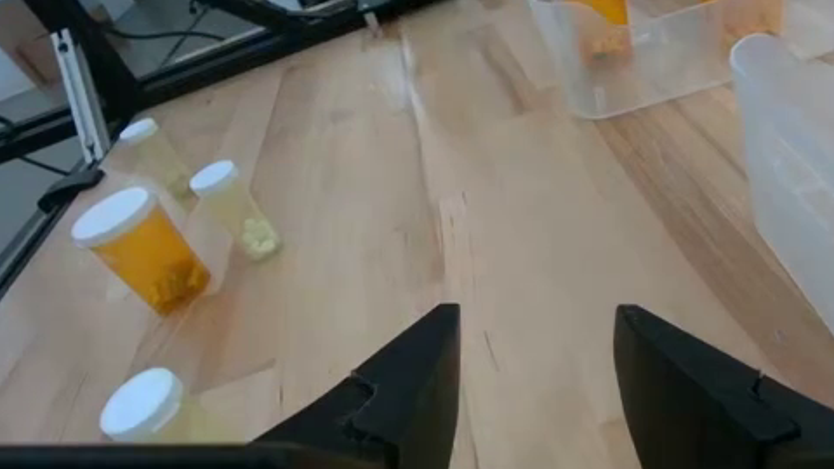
A card covers exactly one half of the image, right or left. Which half must it be if the white cap at (110, 217) is hidden?
Options: left | right
Answer:
left
If the white cap at (110, 217) were pushed directly toward the centre of the photo, which way would it move in the image, right or left?
Options: right | left
Answer:
right
